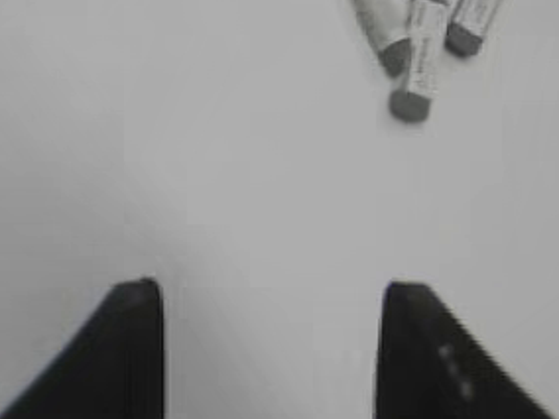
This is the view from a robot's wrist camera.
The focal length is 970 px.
[request] Give me the depth of point x=394, y=69. Round it. Say it as you would aloud.
[reply] Forty centimetres.
[request] What distance is point x=95, y=296 from the camera at? Round it. Say it as you would aloud.
[reply] Thirty-five centimetres.
[request] What's the z-distance of point x=384, y=56 from the camera? Round it. Say it as you would aloud.
[reply] Forty centimetres.
[request] What's the spatial distance between point x=325, y=136 and point x=384, y=56? Round it. Say it as you would aloud.
[reply] Five centimetres.
[request] Tell me how far it is between point x=313, y=298 and point x=201, y=213. Round it. Say it as you would aloud.
[reply] Five centimetres.
